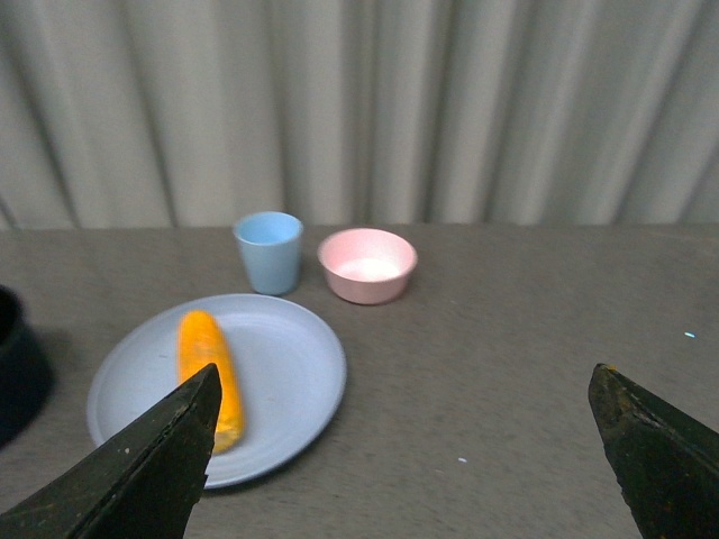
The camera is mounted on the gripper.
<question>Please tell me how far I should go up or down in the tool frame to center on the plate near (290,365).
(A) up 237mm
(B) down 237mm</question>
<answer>B</answer>
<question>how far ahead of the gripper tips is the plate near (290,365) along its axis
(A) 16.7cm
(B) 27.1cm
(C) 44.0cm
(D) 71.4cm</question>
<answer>B</answer>
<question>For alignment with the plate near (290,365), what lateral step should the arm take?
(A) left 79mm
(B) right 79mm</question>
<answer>A</answer>
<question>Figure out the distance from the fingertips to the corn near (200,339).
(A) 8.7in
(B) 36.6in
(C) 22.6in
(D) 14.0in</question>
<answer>D</answer>
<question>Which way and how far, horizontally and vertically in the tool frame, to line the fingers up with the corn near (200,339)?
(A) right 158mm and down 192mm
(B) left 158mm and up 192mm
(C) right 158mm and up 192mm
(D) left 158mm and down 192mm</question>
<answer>D</answer>
